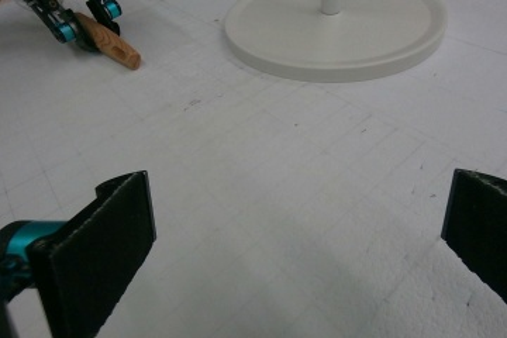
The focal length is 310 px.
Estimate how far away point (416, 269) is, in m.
0.136
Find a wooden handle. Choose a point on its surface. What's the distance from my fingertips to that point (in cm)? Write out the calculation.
Where the fingertips would meet: at (288, 186), depth ~ 11.2 cm
Wooden handle: at (111, 45), depth ~ 28.3 cm
Ahead = object depth - fingertip depth = 28.3 - 11.2 = 17.1 cm
Right of the fingertips ~ -15.1 cm
Down from the fingertips ~ -12.1 cm
Straight-line distance = sqrt(ahead**2 + right**2 + down**2) = sqrt(17.1**2 + (-15.1)**2 + (-12.1)**2) = 25.8 cm
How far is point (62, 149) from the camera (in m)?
0.216
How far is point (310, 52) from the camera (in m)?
0.250
